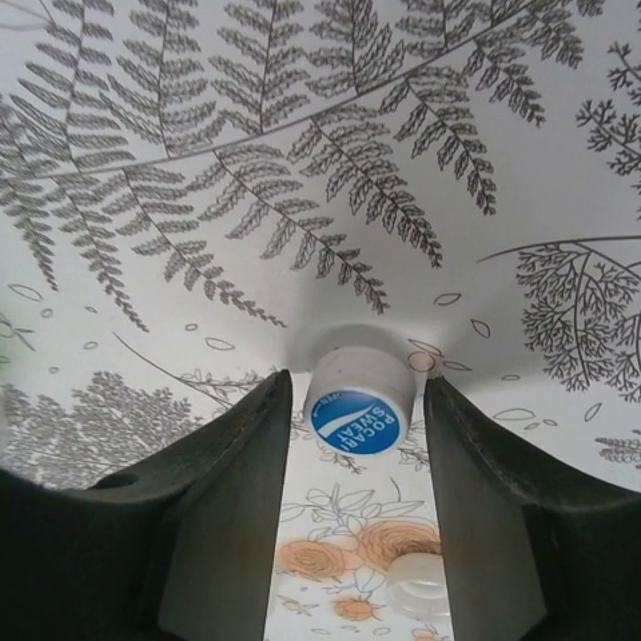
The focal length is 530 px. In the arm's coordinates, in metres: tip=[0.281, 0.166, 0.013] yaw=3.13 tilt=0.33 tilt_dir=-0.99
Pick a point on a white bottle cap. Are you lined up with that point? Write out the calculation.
White bottle cap: at (358, 403)
Going straight down, the gripper lands at: (357, 385)
Gap right in the image ~ 0.003 m
Gap up in the image ~ 0.006 m (as if seen from straight overhead; perspective puts the point's pixel below the landing spot)
Image right, in the arm's axes = (cos(yaw), sin(yaw)) = (cos(3.13), sin(3.13)) = (-1.000, 0.012)
Image up, in the arm's axes = (-sin(yaw), cos(yaw)) = (-0.012, -1.000)
Move = gap right * image right + gap up * image up = 0.003 * (-1.000, 0.012) + 0.006 * (-0.012, -1.000) = (-0.003, -0.006) m
Goal = tip + move = (0.281, 0.166) + (-0.003, -0.006) = (0.278, 0.160) m
Distance to move = sqrt((-0.003)**2 + (-0.006)**2) = 0.007 m
Lined up (within 0.02 m)? 0.007 < 0.02, so yes
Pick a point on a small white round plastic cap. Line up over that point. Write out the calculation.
Small white round plastic cap: at (415, 574)
Going straight down, the gripper lands at: (357, 385)
Gap right in the image ~ 0.022 m
Gap up in the image ~ -0.090 m
Image right, in the arm's axes = (cos(yaw), sin(yaw)) = (cos(3.13), sin(3.13)) = (-1.000, 0.012)
Image up, in the arm's axes = (-sin(yaw), cos(yaw)) = (-0.012, -1.000)
Move = gap right * image right + gap up * image up = 0.022 * (-1.000, 0.012) + (-0.090) * (-0.012, -1.000) = (-0.021, 0.090) m
Goal = tip + move = (0.281, 0.166) + (-0.021, 0.090) = (0.260, 0.256) m
Distance to move = sqrt((-0.021)**2 + 0.090**2) = 0.092 m
Lined up before moving (within 0.02 m)? 0.092 >= 0.02, so no
